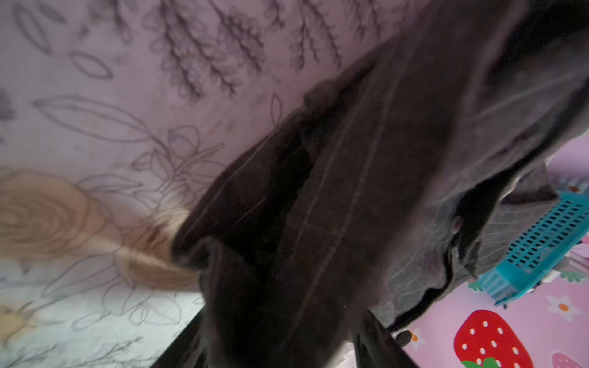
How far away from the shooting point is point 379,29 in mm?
74

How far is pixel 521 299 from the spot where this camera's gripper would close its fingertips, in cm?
88.8

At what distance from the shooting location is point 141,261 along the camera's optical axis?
0.074m

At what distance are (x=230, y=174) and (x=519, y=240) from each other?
63.5 cm

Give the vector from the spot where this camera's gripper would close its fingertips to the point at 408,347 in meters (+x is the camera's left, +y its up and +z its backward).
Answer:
(-0.402, -0.435, -0.587)

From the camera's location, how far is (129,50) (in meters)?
0.046

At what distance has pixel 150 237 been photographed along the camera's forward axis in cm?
7.1

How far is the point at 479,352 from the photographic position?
0.601 metres

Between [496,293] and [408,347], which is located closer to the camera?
[496,293]

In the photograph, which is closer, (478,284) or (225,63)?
(225,63)

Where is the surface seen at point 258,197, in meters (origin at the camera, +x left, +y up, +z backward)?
(0.011, -0.002, -0.078)

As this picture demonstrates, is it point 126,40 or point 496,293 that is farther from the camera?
point 496,293

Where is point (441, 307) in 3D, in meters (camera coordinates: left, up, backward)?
(-0.513, -0.361, -0.682)

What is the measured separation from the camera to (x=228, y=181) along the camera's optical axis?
0.073 meters

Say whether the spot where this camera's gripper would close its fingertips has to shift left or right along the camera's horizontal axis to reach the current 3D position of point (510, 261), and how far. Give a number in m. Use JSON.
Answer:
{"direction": "right", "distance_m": 0.476}

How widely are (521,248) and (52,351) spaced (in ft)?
2.242

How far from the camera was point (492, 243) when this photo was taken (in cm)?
15.5

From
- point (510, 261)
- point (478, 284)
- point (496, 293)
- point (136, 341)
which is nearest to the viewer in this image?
point (136, 341)

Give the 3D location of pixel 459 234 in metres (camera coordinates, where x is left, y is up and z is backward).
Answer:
(-0.112, -0.026, -0.134)

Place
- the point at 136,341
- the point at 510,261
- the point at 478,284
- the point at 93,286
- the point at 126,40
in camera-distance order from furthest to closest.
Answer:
the point at 478,284, the point at 510,261, the point at 136,341, the point at 93,286, the point at 126,40

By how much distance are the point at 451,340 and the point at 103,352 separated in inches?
34.94

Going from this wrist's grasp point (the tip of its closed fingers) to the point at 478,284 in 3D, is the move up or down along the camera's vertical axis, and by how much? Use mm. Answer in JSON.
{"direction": "down", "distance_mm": 229}

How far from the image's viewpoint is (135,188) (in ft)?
0.200

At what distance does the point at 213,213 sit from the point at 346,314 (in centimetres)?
5.3

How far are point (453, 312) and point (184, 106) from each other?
3.003ft

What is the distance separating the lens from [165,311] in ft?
0.303
